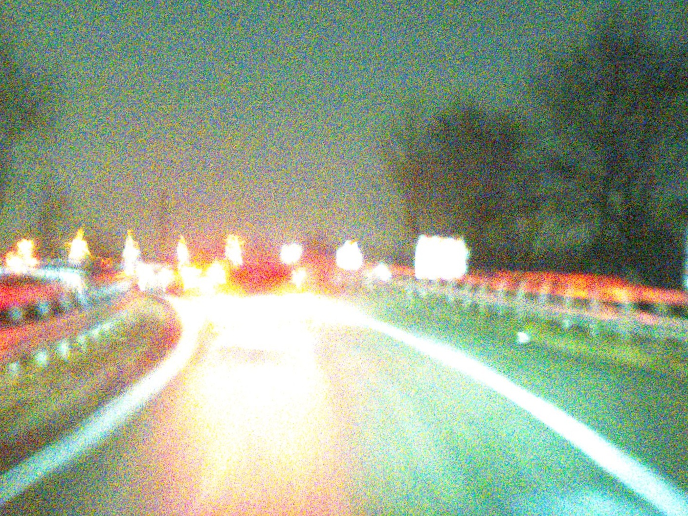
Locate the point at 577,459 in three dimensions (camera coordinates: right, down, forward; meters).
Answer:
(1.90, 1.55, 6.34)

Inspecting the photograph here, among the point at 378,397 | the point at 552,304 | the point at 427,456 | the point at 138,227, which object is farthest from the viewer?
the point at 138,227

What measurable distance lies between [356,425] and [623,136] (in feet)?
77.3

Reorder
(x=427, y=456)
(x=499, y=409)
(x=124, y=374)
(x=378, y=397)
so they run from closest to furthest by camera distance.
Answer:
1. (x=427, y=456)
2. (x=499, y=409)
3. (x=378, y=397)
4. (x=124, y=374)

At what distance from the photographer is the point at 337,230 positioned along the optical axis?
35.3 metres

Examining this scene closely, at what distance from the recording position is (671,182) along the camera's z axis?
28.2 metres

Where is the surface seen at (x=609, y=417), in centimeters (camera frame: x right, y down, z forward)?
(267, 153, 786)

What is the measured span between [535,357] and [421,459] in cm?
733

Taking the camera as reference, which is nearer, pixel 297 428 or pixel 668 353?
pixel 297 428

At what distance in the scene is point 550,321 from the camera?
1666 centimetres

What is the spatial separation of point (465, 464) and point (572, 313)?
10537 millimetres

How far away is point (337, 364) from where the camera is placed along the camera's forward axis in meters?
12.4

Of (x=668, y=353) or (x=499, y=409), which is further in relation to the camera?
(x=668, y=353)

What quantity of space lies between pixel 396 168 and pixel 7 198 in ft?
46.8

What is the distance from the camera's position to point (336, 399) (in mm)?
9171

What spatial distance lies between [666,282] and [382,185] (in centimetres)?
1634

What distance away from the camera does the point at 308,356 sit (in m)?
12.3

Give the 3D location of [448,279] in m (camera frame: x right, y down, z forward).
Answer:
(3.74, 0.74, 28.10)

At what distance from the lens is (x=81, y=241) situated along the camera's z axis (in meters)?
67.4

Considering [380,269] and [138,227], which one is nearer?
[380,269]

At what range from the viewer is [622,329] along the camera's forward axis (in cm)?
1451

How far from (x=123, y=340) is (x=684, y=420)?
11.2 m

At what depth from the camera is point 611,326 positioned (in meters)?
14.5
